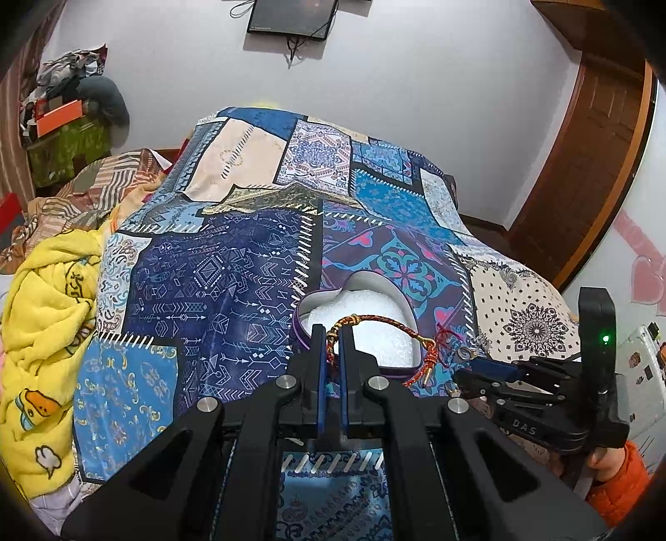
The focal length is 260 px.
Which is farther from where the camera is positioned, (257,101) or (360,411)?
(257,101)

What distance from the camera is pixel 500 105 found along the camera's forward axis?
1.198m

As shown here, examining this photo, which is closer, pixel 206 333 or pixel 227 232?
pixel 206 333

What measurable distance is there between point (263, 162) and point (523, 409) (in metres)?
0.600

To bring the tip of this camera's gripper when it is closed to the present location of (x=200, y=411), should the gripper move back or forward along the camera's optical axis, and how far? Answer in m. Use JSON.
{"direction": "back", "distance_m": 0.070}

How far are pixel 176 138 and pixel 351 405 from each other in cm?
162.1

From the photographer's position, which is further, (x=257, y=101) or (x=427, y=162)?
(x=257, y=101)

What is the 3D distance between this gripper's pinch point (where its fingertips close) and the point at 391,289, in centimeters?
10.6

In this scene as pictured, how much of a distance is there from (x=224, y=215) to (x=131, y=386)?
0.224 m

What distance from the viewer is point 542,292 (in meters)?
0.306

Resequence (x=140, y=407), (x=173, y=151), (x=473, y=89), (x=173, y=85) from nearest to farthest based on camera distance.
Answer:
(x=140, y=407)
(x=173, y=151)
(x=173, y=85)
(x=473, y=89)

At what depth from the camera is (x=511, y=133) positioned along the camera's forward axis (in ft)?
4.418

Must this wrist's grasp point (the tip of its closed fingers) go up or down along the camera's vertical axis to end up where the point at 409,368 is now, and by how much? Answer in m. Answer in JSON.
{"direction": "down", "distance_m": 0.036}

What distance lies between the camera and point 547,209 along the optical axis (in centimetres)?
145.3

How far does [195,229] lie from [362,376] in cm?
27.9

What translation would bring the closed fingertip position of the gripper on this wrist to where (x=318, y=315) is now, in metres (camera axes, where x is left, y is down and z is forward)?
(0.012, 0.002, 0.065)

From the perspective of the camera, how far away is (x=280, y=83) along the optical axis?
1.063 metres

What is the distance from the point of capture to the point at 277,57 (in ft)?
3.129

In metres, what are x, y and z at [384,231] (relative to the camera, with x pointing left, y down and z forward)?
(-0.064, -0.047, 0.321)

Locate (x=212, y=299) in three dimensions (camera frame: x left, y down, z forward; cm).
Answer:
(10.4, 2.7, 20.0)

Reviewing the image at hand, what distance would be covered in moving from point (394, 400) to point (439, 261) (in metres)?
0.275

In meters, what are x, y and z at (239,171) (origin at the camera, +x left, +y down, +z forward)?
(0.193, -0.199, 0.473)

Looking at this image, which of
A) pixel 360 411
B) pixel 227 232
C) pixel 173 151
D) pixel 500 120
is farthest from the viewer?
pixel 500 120

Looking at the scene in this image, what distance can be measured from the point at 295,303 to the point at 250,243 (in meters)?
0.077

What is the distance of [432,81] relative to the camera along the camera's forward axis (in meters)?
1.114

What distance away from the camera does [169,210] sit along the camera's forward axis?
294 millimetres

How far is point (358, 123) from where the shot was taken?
1292 mm
